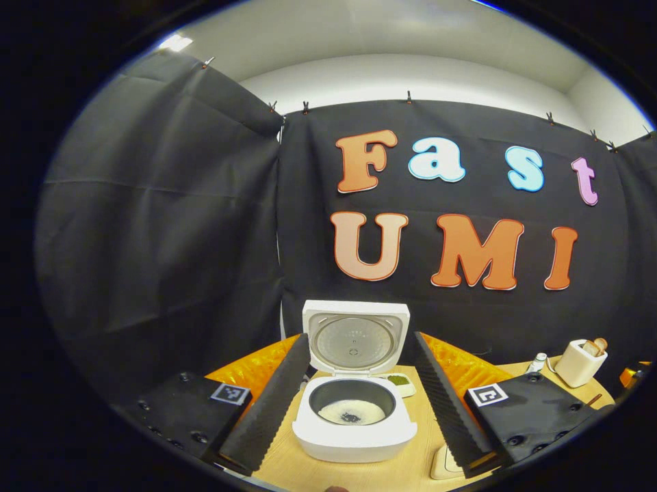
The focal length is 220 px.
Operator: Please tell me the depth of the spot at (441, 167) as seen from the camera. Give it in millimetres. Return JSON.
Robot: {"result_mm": 769}
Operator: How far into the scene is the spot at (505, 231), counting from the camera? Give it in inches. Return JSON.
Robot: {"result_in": 25.7}
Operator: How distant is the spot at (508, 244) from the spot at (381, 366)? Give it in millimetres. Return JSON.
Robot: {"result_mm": 705}
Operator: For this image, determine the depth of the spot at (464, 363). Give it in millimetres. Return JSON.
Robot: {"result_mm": 88}
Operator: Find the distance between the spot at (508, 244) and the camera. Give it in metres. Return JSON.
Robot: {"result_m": 0.648}
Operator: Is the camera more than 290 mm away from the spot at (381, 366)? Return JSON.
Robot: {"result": true}
